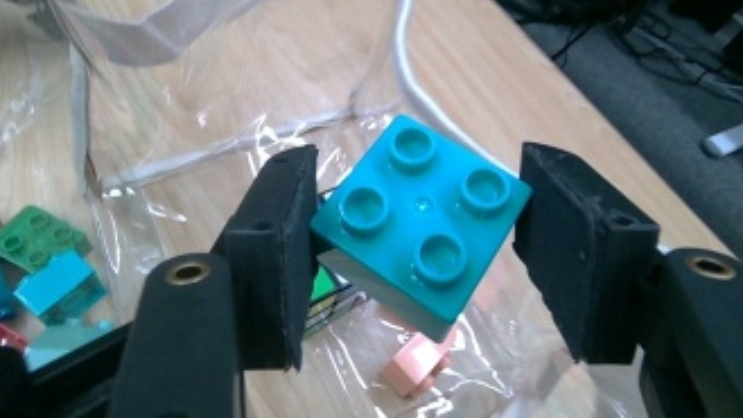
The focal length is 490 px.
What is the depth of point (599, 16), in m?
1.735
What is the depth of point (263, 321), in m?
0.070
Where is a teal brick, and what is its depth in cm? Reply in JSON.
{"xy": [421, 215], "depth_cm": 8.8}
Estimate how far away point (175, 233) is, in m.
0.308
